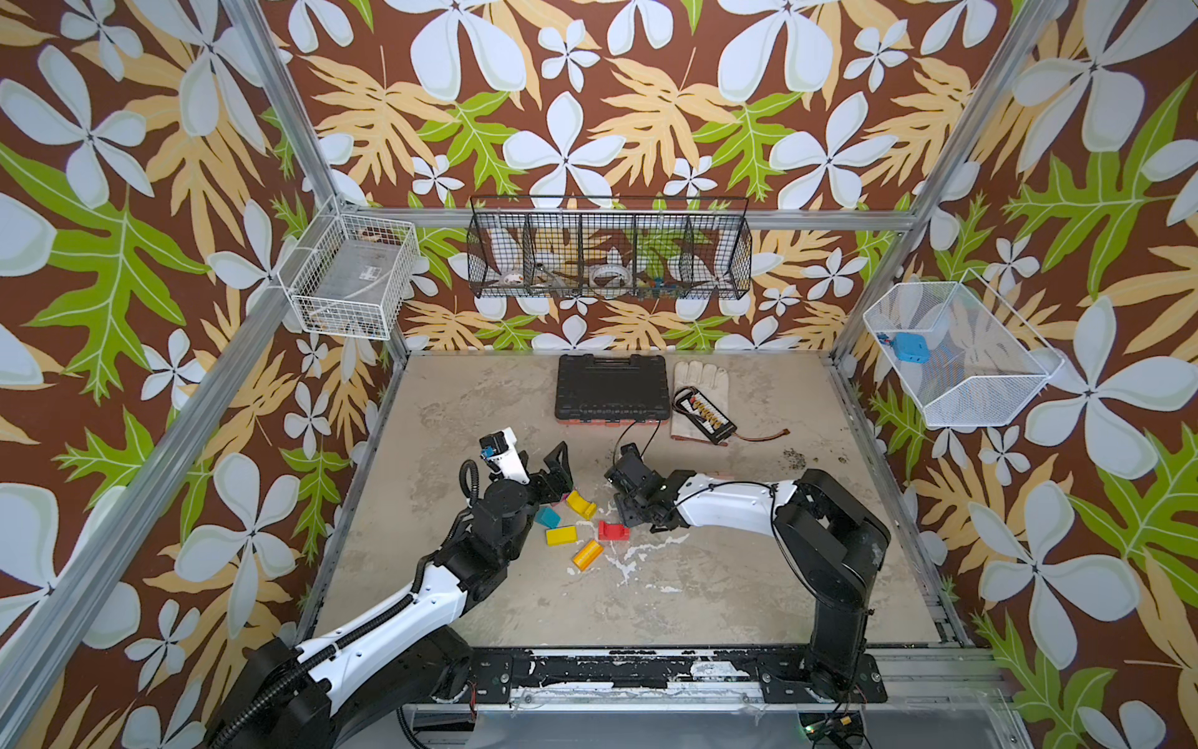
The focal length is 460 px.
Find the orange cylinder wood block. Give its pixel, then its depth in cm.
(586, 557), 87.6 cm
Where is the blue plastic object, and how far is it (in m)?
(909, 347), 0.875 m
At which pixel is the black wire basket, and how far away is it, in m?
(547, 247), 0.994 m
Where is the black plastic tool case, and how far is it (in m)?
(634, 387), 1.103 m
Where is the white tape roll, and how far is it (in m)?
(601, 274), 0.999 m
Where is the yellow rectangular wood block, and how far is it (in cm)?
(568, 535), 90.6 cm
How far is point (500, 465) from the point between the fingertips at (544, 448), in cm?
12.3
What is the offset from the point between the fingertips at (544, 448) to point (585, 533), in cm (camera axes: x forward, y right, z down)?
11.4, 6.9, 18.2
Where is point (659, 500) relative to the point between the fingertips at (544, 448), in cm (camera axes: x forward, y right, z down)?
-11.6, 18.4, 6.6
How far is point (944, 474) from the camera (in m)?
0.886
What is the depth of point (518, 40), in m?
0.723
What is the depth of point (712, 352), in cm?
126.9
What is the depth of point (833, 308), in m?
1.155
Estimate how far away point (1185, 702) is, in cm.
51.5
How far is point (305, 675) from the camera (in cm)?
42.3
